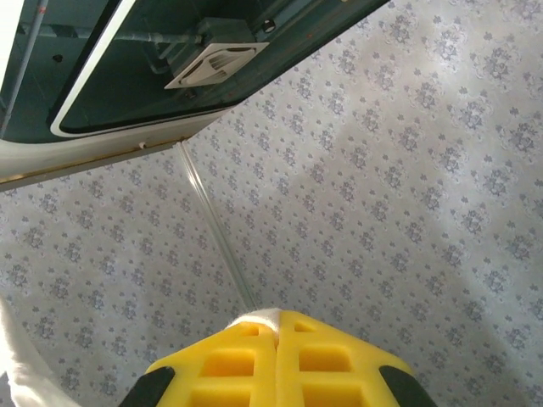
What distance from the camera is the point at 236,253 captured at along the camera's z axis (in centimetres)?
110.2

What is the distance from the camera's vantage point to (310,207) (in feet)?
2.820

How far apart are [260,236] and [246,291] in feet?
0.731

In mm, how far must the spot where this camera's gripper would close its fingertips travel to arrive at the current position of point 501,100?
629

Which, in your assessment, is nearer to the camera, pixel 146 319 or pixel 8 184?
pixel 8 184

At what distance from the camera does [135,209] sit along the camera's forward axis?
0.930 m

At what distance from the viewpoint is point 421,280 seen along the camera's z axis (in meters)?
0.740

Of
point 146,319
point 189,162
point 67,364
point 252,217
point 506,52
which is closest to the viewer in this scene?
point 506,52

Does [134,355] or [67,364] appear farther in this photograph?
[134,355]

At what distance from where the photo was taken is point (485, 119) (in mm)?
570

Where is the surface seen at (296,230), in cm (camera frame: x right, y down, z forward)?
(6.6, 7.2, 91.3)

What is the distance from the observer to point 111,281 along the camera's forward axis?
84.2 centimetres

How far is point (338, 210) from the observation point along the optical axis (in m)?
0.811

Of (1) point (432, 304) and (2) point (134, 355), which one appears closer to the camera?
(1) point (432, 304)

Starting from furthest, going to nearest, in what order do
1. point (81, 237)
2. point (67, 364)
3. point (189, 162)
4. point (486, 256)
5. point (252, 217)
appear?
point (189, 162), point (252, 217), point (81, 237), point (67, 364), point (486, 256)

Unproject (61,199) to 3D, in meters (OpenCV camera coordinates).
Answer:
(-0.518, -0.010, 0.806)

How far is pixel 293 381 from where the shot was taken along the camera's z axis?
0.193 feet

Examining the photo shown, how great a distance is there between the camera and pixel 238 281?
43.57 inches

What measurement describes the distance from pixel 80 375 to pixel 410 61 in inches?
37.94

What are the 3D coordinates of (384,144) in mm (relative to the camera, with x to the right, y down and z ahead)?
(234, -124, 691)

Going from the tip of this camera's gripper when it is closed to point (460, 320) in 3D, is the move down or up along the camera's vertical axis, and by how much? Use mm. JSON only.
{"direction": "down", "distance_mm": 220}

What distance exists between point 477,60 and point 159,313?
3.026 ft

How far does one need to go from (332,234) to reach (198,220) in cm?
45.1

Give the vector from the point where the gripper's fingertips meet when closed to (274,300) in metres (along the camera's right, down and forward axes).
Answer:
(0.005, 0.277, 0.976)

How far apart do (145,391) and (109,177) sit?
0.950 metres

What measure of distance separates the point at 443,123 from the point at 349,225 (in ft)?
1.018

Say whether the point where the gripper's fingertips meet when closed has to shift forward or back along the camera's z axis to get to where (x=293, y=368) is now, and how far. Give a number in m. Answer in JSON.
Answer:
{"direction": "back", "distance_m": 0.030}
